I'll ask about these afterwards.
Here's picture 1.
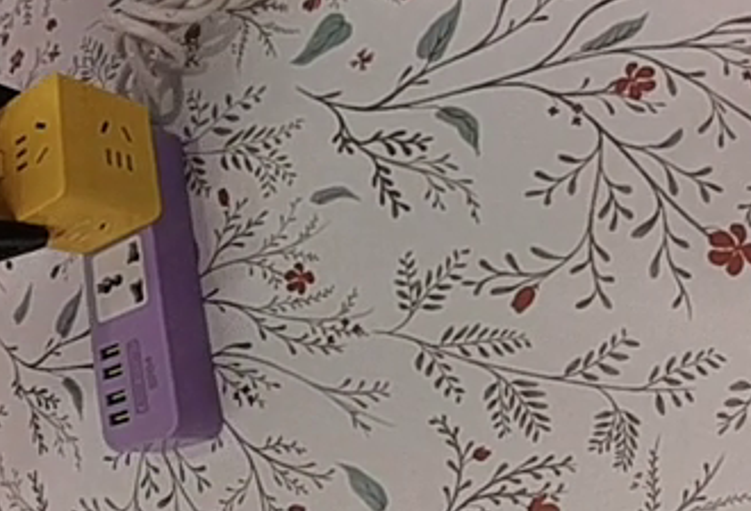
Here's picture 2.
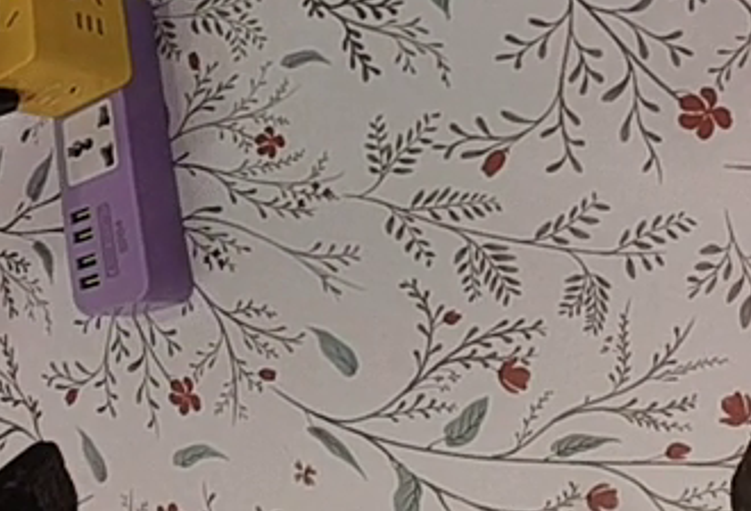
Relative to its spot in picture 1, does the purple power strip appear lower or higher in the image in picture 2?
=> higher
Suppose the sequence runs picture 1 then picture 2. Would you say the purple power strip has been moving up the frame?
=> yes
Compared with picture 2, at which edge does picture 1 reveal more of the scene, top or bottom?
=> top
